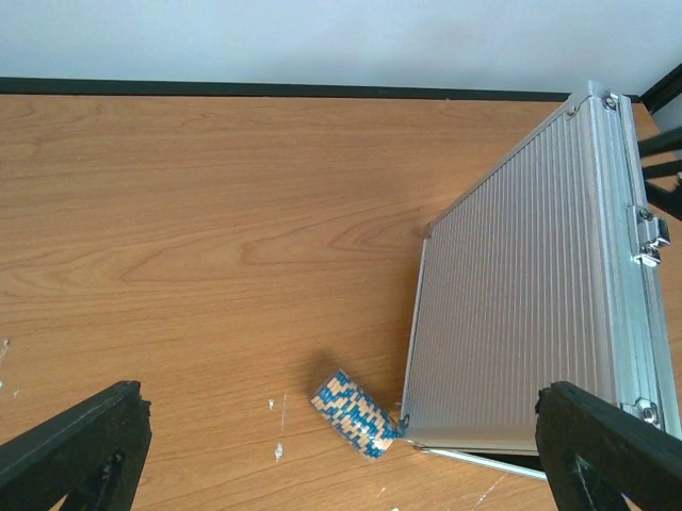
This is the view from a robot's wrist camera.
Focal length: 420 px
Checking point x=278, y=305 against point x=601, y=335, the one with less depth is point x=601, y=335.
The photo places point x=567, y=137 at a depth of twenty-four centimetres.
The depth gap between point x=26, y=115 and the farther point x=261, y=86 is ten centimetres.
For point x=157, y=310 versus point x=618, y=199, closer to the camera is point x=618, y=199.
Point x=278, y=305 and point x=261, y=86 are twenty-eight centimetres apart.
